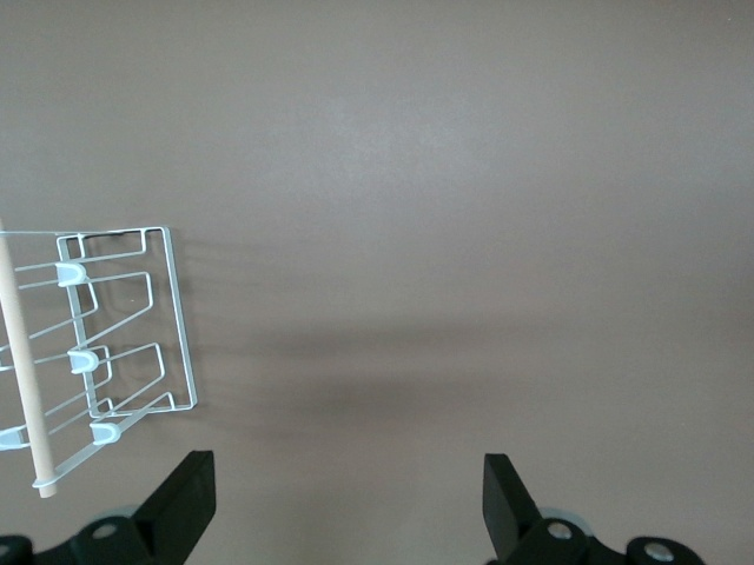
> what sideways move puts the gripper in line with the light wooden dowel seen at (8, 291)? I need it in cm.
Around 30.5 cm to the left.
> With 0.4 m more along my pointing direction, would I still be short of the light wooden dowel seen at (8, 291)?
No.
